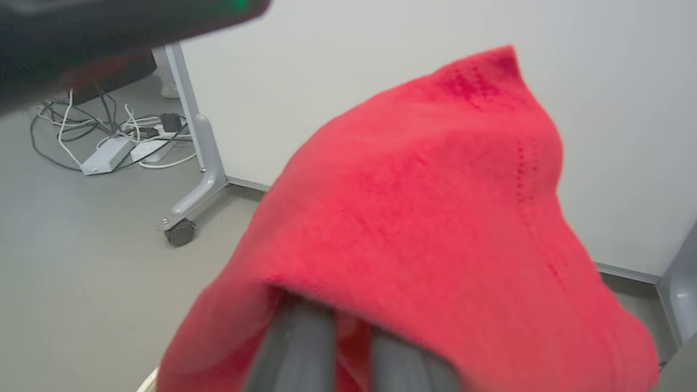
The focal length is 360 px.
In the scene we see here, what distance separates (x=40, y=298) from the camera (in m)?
0.700

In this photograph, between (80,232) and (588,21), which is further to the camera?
(80,232)

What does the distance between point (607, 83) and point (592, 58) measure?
40 mm

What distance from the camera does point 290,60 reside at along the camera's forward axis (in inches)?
24.35

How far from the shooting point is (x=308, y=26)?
0.568 metres

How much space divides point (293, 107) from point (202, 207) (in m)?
0.406

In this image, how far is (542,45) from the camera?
1.471 ft

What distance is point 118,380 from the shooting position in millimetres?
563

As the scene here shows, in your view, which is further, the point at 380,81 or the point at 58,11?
the point at 380,81

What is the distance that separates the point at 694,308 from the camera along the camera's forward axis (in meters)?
0.518

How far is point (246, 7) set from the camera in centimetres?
8.2

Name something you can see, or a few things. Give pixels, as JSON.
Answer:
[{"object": "fabric", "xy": [432, 235]}]

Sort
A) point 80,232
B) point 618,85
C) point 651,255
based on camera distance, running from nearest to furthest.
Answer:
1. point 618,85
2. point 651,255
3. point 80,232

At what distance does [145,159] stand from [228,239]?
538 millimetres

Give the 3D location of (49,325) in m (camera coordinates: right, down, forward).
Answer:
(-0.547, 0.237, 0.649)

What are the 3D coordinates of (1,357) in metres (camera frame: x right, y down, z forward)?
(-0.594, 0.278, 0.599)

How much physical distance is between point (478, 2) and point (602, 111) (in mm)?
226

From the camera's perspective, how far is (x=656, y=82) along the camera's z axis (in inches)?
16.45
